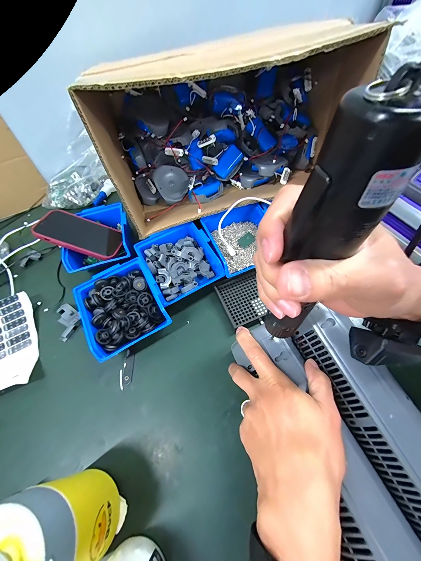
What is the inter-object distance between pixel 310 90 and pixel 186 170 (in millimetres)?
302

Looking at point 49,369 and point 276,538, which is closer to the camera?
point 276,538

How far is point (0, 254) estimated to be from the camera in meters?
0.48

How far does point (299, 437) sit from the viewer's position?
19.2 centimetres

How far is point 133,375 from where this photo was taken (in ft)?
1.14

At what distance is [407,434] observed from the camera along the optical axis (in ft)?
0.75

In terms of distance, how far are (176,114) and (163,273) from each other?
1.127 ft

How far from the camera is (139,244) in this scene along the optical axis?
15.50 inches

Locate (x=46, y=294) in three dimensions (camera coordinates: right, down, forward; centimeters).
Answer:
(-32.4, 2.9, 43.4)

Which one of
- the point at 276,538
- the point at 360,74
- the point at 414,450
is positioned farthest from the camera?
the point at 360,74

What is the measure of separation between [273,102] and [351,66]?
6.15 inches

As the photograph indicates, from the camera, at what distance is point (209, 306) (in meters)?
0.39

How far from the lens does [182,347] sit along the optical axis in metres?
0.36

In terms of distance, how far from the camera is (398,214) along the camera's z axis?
0.41 meters

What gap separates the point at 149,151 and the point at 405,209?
526mm

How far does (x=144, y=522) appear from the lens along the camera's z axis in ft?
0.86

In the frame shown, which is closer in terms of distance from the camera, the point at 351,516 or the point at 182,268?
the point at 351,516

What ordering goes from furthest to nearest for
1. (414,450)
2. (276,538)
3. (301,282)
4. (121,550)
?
1. (121,550)
2. (414,450)
3. (276,538)
4. (301,282)

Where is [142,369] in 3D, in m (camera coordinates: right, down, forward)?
(-0.109, 0.142, 0.349)

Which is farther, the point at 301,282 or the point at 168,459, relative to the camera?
the point at 168,459

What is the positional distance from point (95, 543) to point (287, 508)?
0.20 metres

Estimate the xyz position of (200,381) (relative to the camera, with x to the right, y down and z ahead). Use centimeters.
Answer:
(-1.5, 15.5, 33.6)

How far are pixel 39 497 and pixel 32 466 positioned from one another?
16.4 cm
